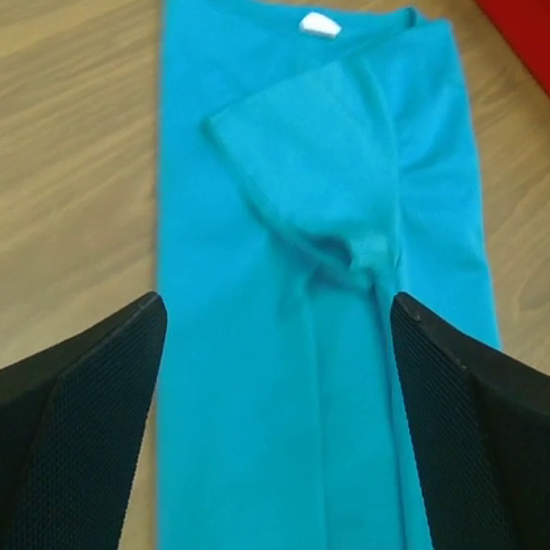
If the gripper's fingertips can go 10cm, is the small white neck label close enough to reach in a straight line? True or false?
false
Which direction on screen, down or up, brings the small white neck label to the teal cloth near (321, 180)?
down
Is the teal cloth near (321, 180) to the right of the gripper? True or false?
true
